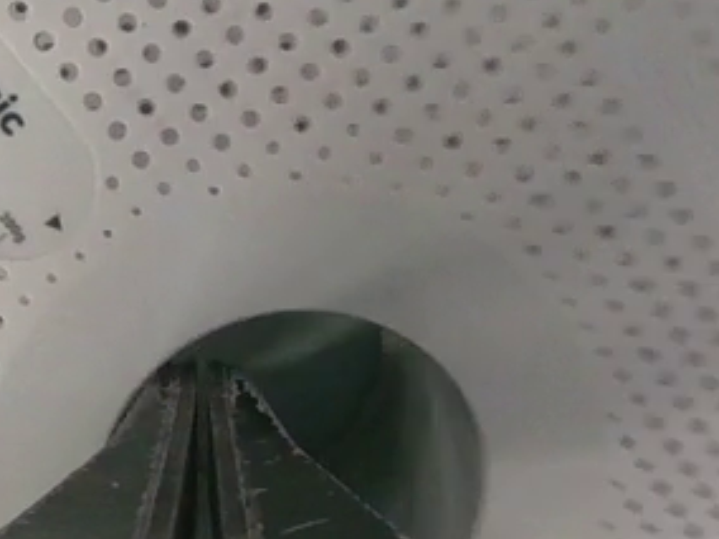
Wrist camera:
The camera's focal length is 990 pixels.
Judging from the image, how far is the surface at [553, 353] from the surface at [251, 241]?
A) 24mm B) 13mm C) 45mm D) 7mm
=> C
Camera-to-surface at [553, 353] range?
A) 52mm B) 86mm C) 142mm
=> C
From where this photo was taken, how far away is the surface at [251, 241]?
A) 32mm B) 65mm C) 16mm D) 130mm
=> D
